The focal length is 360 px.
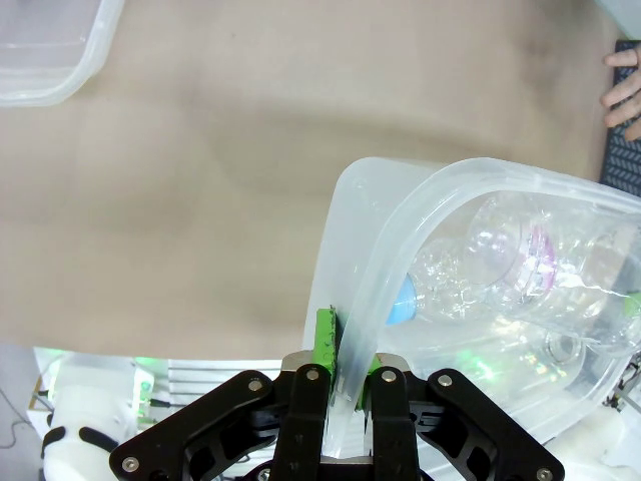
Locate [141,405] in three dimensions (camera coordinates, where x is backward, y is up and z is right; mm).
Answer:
(-479, -247, -277)

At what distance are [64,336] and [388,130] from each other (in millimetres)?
414

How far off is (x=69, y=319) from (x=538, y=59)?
2.088 feet

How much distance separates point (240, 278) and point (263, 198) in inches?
3.38

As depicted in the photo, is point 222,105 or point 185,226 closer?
point 222,105

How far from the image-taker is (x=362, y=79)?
1.047 feet

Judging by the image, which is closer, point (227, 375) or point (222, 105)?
point (222, 105)

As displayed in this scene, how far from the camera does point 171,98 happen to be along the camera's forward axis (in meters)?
0.277

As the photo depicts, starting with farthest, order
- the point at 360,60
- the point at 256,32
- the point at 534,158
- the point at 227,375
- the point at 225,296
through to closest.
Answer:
the point at 227,375 > the point at 534,158 > the point at 225,296 > the point at 360,60 > the point at 256,32

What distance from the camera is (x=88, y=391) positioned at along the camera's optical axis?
403mm

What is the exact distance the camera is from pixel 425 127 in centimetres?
35.8

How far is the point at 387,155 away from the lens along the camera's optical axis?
35.9 centimetres

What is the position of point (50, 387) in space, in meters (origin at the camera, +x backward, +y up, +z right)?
(-0.421, -0.219, -0.418)

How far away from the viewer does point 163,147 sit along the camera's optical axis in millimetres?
291

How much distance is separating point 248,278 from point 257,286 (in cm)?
1.4

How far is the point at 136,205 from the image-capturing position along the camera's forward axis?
0.303 meters

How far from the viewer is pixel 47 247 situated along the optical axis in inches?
11.27

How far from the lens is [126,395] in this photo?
44.7 cm

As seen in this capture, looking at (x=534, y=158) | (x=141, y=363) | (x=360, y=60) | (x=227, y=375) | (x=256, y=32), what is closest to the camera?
(x=256, y=32)

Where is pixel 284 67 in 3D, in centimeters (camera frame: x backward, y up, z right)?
(-29.5, 15.7, -3.1)

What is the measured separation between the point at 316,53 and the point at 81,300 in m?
0.336

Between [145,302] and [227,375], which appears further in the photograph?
[227,375]

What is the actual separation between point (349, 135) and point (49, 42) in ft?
0.983
